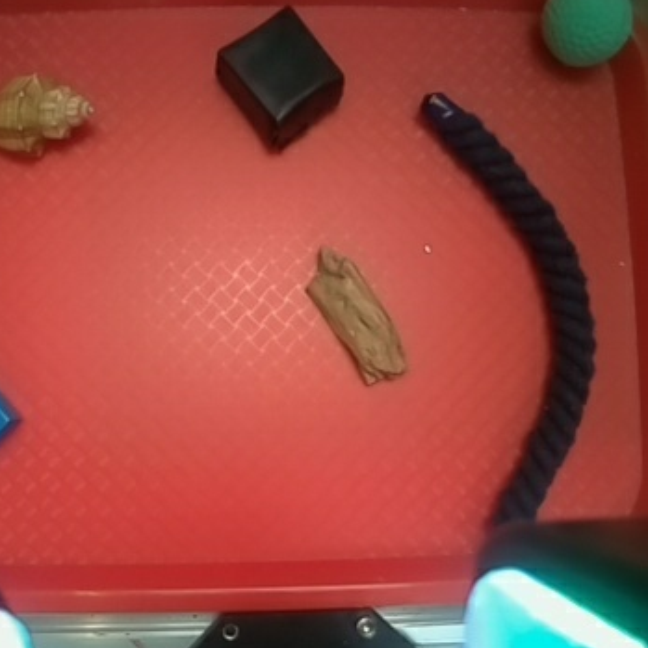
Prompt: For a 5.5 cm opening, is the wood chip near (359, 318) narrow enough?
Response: yes

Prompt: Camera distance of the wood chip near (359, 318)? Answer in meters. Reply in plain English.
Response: Along the camera's viewing axis, the wood chip near (359, 318) is 0.268 m out.

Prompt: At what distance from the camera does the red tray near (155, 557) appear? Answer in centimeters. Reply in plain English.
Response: In this image, the depth of the red tray near (155, 557) is roughly 27.7 cm.

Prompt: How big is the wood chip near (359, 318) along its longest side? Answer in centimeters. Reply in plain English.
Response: The longest side of the wood chip near (359, 318) is approximately 6.2 cm.

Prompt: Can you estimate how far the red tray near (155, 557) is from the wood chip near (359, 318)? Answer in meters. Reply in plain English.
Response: The wood chip near (359, 318) and the red tray near (155, 557) are 0.141 m apart.

